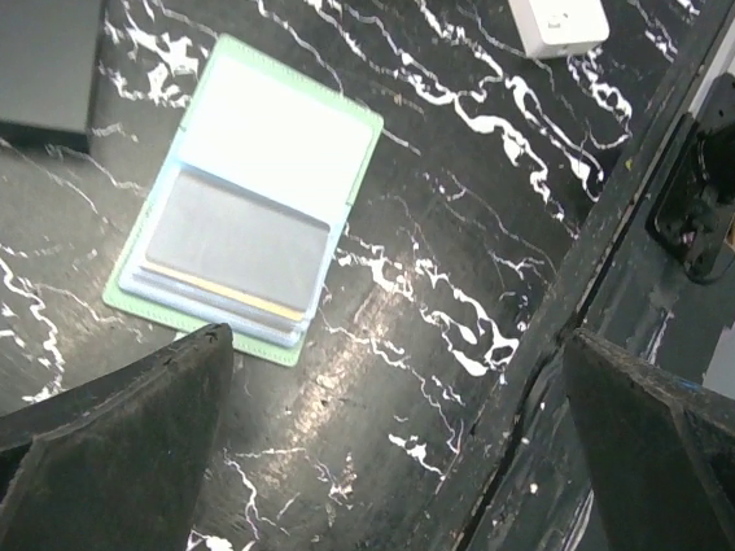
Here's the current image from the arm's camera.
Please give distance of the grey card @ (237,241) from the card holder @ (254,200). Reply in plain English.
The actual distance between the grey card @ (237,241) and the card holder @ (254,200) is close to 2.6 cm.
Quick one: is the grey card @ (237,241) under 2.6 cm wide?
No.
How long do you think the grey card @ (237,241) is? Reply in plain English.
The longest measurement of the grey card @ (237,241) is around 8.5 cm.
